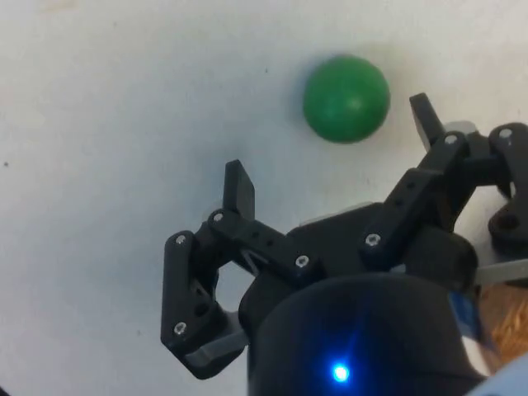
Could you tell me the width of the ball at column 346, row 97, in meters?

0.042 m

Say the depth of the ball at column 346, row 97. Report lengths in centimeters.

23.6 cm

